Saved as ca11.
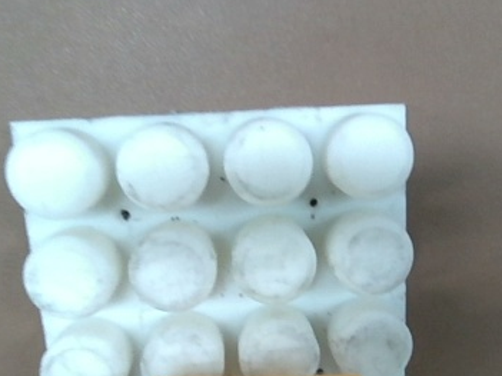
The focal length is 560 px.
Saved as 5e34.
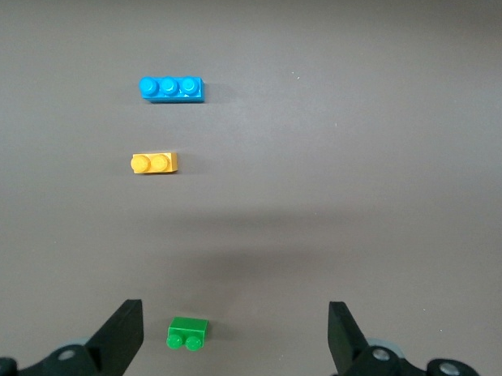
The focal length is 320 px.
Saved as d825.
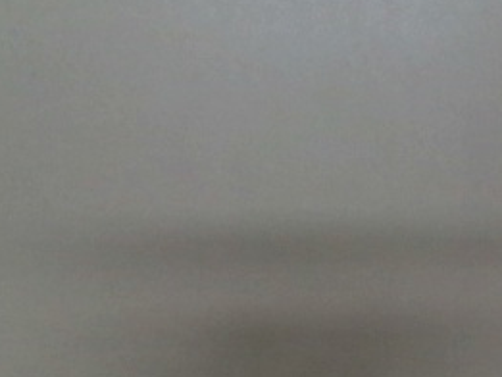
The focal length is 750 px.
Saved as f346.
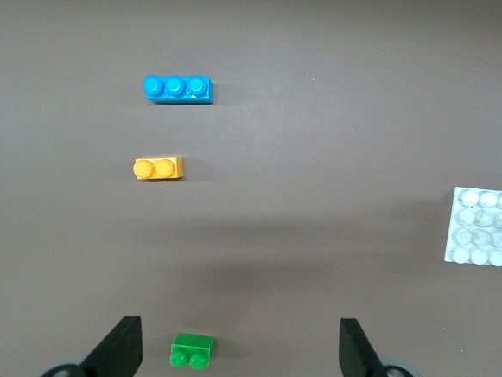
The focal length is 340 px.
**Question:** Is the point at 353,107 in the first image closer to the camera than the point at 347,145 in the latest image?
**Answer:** Yep

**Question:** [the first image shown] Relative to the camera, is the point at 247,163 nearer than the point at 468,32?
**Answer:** Yep

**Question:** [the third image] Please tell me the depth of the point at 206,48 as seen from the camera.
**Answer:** Around 544 mm

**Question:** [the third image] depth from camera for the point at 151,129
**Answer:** Around 557 mm

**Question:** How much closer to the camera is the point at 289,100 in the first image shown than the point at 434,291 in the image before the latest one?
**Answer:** 361 mm

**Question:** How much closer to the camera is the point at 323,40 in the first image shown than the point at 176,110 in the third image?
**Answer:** 365 mm

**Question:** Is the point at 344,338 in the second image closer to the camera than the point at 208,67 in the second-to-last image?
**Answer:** Yep

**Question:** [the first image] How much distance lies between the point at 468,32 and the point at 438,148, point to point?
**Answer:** Around 40 mm

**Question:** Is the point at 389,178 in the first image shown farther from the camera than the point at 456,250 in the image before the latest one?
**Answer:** Nope

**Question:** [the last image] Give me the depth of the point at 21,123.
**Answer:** Around 546 mm

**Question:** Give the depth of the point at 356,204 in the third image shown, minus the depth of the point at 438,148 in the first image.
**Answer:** 354 mm

